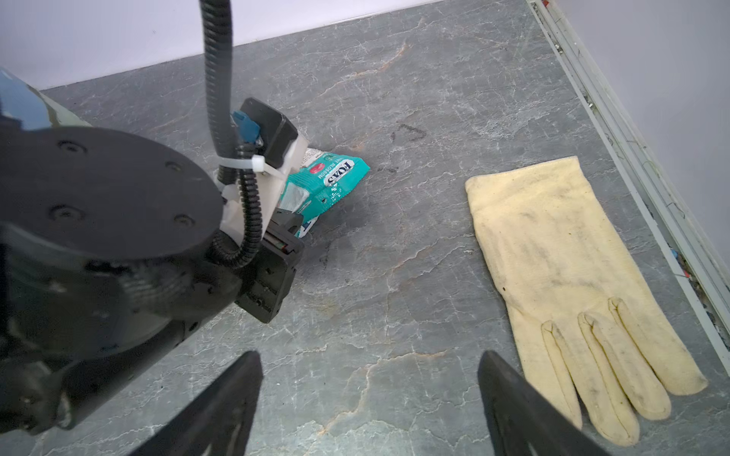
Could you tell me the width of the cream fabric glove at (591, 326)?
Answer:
Around 0.137 meters.
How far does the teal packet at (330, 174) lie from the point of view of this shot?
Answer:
Around 0.295 meters.
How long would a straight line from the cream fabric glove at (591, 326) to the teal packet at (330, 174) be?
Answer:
Around 0.291 meters.
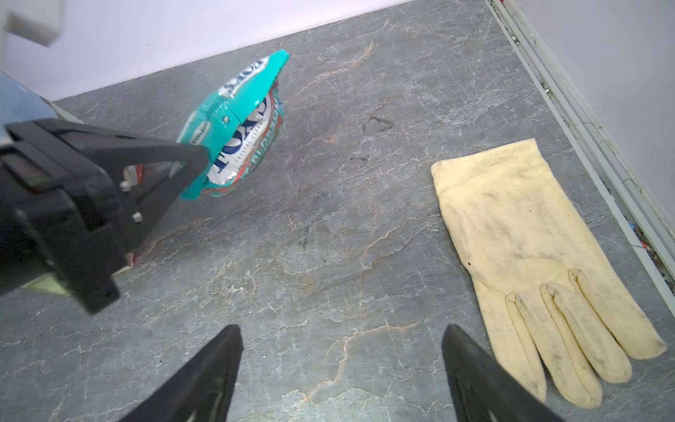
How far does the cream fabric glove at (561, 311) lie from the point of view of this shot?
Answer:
Around 0.224 meters.
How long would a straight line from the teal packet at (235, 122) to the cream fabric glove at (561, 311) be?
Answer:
Around 0.329 meters.
